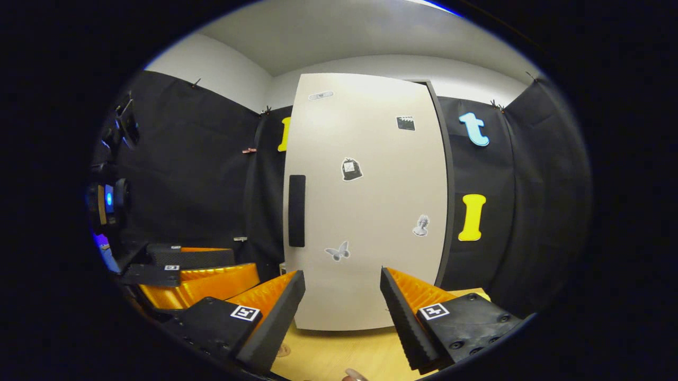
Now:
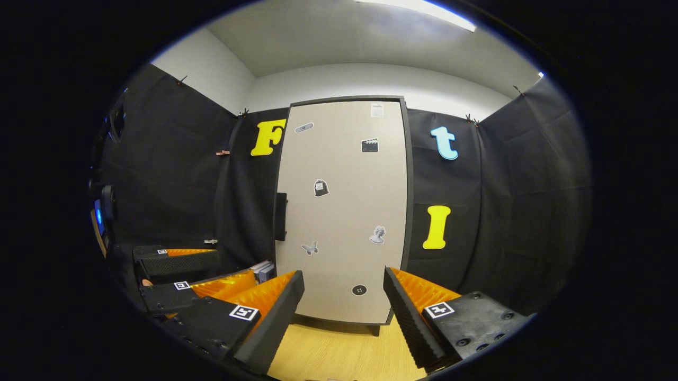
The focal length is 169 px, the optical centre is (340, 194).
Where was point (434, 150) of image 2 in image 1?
[465, 137]
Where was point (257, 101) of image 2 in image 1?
[279, 99]
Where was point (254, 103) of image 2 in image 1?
[276, 101]
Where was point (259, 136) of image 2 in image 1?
[284, 131]
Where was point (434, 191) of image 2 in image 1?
[469, 179]
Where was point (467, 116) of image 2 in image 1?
[492, 102]
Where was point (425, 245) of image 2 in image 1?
[460, 237]
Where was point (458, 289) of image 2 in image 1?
[491, 284]
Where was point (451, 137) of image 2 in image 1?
[480, 123]
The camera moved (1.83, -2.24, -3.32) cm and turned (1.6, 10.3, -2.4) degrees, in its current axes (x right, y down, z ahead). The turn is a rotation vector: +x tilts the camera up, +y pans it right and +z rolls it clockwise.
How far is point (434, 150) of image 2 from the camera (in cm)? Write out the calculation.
In image 1: (465, 137)
Lens distortion: too large to triangulate
Depth ≈ 95.9 cm
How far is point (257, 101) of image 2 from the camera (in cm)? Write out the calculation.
In image 1: (279, 99)
Lens distortion: too large to triangulate
Depth ≈ 119.3 cm
